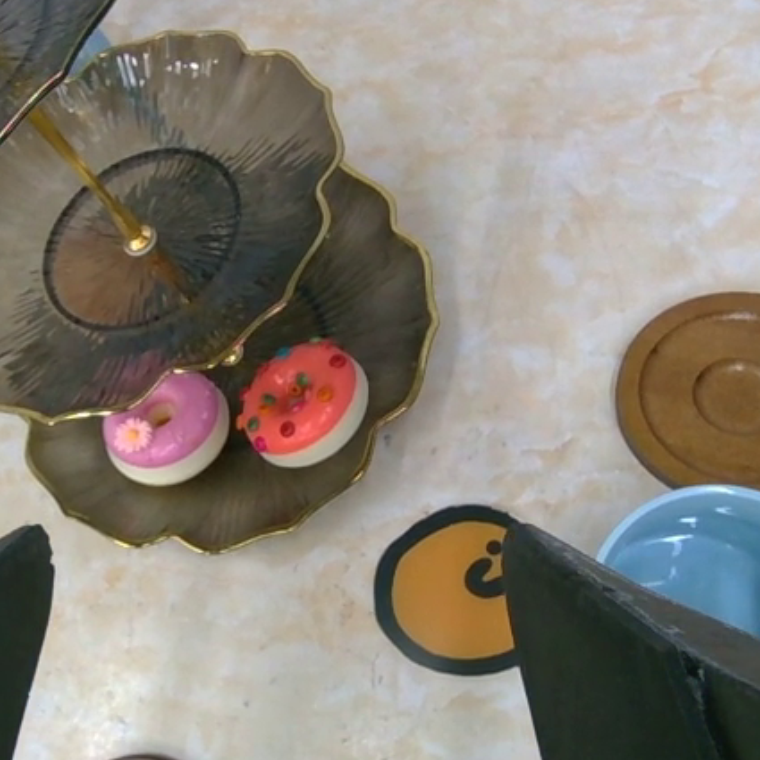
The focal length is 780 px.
Measured only along the gripper's pointing direction, how far away from the fingertips is the smooth light blue mug located at (721, 544)?
Approximately 94 millimeters.
Check the distance from my fingertips to the turned light-wood coaster located at (746, 387).
Approximately 313 millimeters.
How far across, left or right, is the smooth light blue mug located at (721, 544) from the jaws?
185 millimeters to the right.
